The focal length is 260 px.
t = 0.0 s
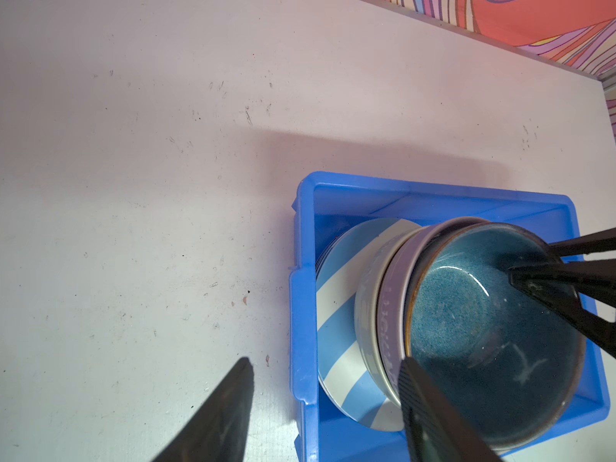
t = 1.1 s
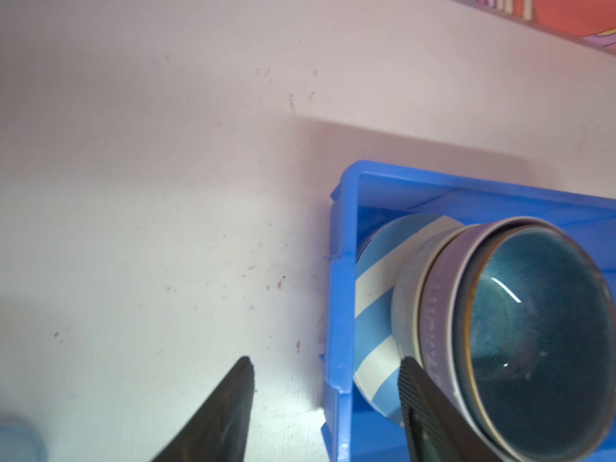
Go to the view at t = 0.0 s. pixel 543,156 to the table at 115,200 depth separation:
7 inches
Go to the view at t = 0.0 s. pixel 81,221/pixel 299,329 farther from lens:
pixel 81,221
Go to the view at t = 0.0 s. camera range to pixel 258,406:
11 inches
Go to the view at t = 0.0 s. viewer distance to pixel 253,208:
12 inches
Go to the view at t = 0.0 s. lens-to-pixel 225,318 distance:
11 inches
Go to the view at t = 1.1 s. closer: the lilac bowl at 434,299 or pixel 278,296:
the lilac bowl at 434,299
